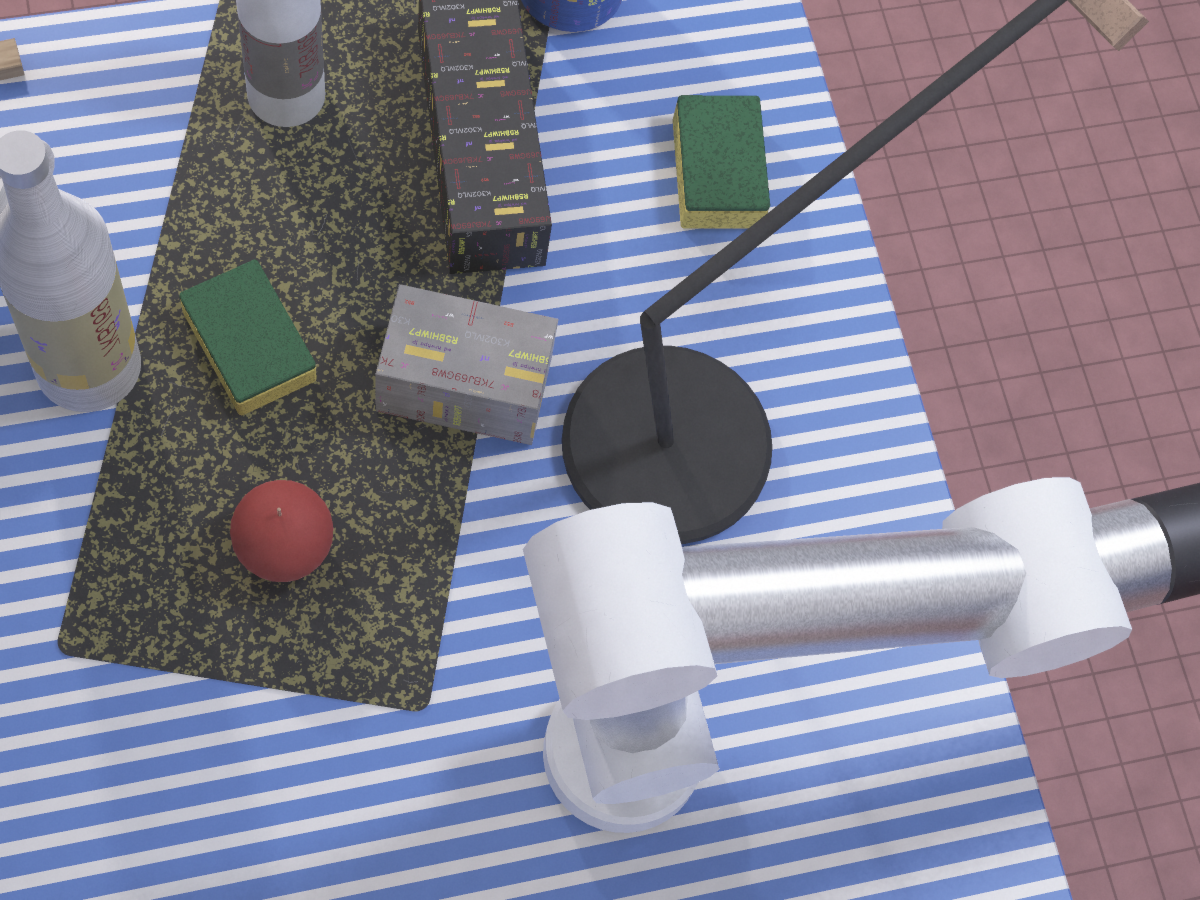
The z-distance from the camera to the box at pixel (x=464, y=364) is 1.44 m.
From the camera's viewpoint, the farther of the bottle at pixel (x=63, y=284) and the sponge at pixel (x=720, y=161) is the sponge.
The surface at (x=3, y=74) is more remote from the camera than the surface at (x=40, y=295) by 0.26 m.
The range from the camera to the surface at (x=263, y=127) is 1.58 m.
